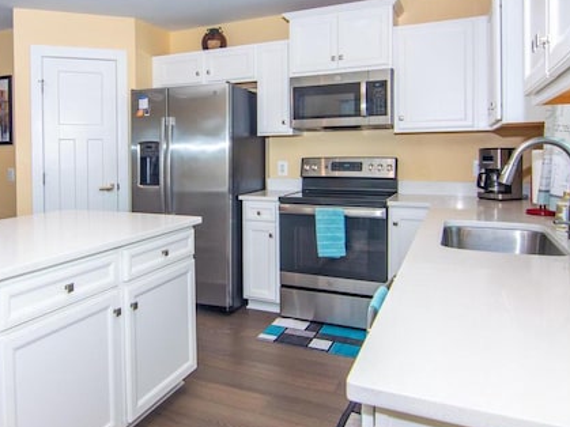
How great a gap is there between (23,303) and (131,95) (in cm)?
261

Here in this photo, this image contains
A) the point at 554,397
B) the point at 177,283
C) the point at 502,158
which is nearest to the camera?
the point at 554,397

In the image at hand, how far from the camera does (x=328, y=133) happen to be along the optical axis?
142 inches

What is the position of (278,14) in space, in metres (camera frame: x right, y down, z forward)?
(-0.06, -1.65, 3.68)

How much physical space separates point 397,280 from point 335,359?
1659 mm

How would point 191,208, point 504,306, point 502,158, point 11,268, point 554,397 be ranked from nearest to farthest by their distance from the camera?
point 554,397 → point 504,306 → point 11,268 → point 502,158 → point 191,208

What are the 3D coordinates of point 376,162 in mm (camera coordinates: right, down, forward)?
(669, -382, 3383)

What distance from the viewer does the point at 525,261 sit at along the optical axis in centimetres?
134

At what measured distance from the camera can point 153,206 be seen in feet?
11.5

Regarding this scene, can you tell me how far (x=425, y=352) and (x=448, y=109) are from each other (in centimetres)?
260

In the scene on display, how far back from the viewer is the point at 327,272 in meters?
3.10

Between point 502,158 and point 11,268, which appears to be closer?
point 11,268

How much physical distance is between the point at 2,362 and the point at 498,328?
1288mm

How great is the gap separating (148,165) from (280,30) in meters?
1.55

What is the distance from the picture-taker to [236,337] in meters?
2.94

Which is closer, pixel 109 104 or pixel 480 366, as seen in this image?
pixel 480 366

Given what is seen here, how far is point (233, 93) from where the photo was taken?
3.25m

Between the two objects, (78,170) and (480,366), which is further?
(78,170)

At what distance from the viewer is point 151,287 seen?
1.92 metres

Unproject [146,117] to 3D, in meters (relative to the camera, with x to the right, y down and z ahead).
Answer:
(-1.09, -0.75, 3.47)

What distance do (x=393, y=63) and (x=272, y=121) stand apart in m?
0.99

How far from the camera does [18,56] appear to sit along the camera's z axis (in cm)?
341

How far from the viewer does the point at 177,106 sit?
11.0 feet
